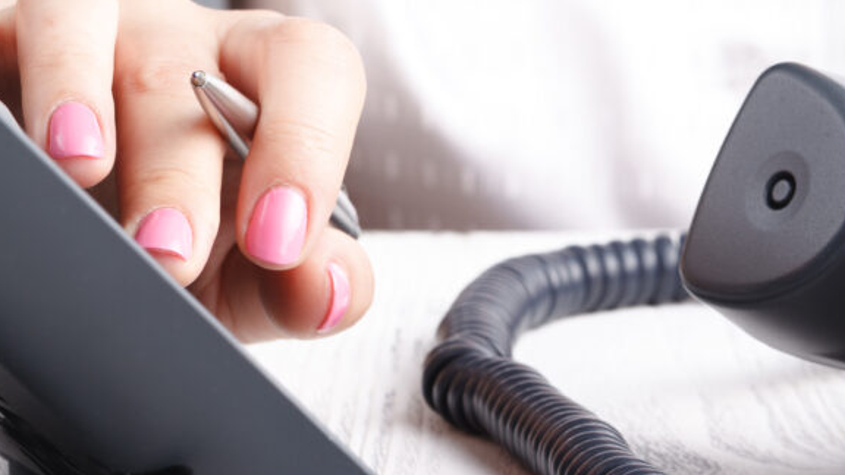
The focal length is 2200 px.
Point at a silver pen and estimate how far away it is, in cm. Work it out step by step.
Location: (244, 129)
Opposite edges: (189, 75), (358, 232)
Apparent size = √((358 - 189)² + (232 - 75)²) = 231 px
Actual size ≈ 6.6 cm
Depth = focal length × actual size / apparent size = 2200 × 6.6 / 231 = 62.9 cm
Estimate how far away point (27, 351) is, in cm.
49.8
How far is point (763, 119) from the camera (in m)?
0.651
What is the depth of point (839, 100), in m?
0.637
